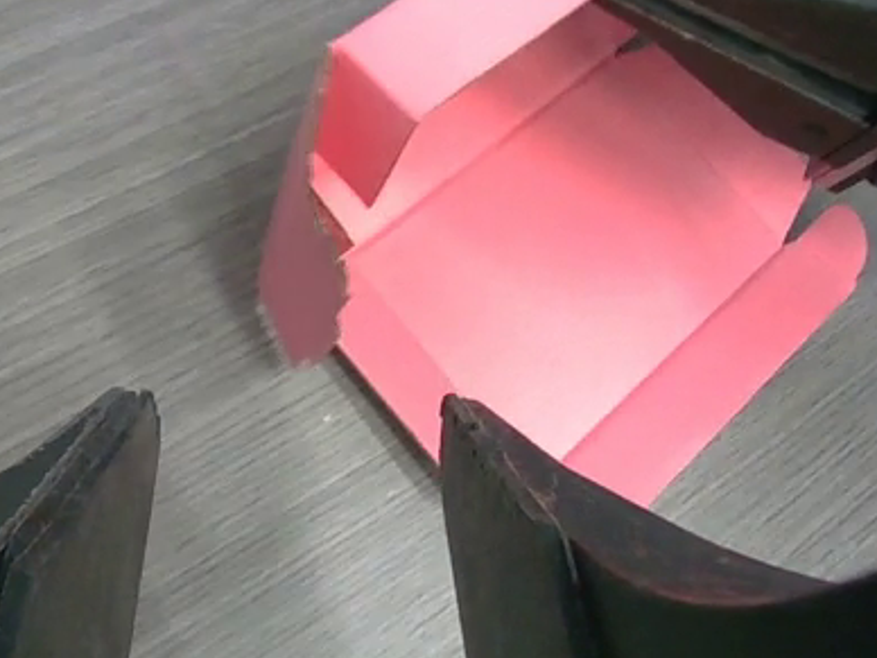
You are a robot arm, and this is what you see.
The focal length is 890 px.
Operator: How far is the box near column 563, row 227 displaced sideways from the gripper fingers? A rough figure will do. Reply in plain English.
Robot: Compared with the fingertips, the box near column 563, row 227 sits off to the side by 78 mm to the right.
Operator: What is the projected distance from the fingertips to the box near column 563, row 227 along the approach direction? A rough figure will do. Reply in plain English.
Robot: In the pointing direction, the distance still to close between the jaws and the box near column 563, row 227 is 106 mm.
